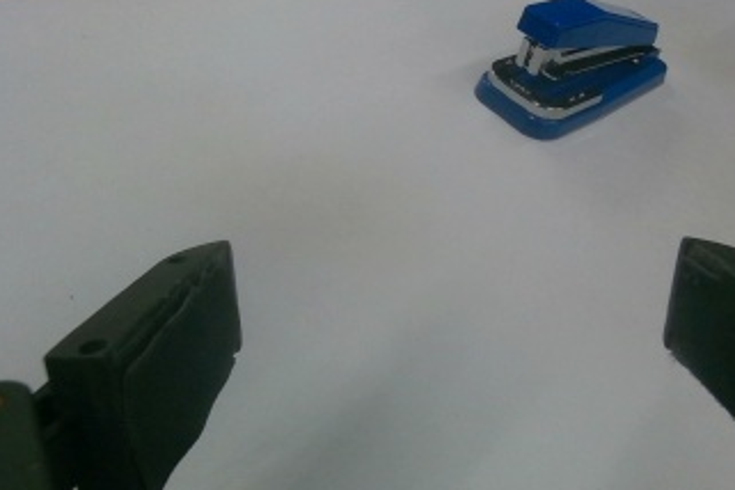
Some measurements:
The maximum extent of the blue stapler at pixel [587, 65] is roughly 10.8 centimeters.
